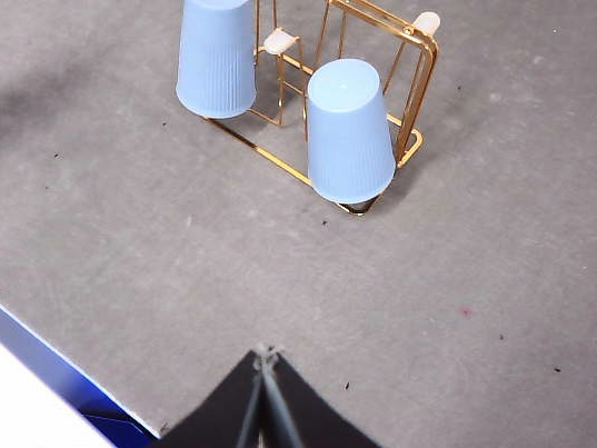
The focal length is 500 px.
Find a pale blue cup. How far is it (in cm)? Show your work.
Position in the image: (216, 88)
Edges: (179, 58), (252, 58)
Apparent size = 252 - 179 = 73 px
Physical size ≈ 6.6 cm
Depth = focal length * physical size / apparent size = 500 * 6.6 / 73 = 45.2 cm
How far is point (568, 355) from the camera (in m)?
0.448
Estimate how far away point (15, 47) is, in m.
0.605
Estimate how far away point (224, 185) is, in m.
0.525
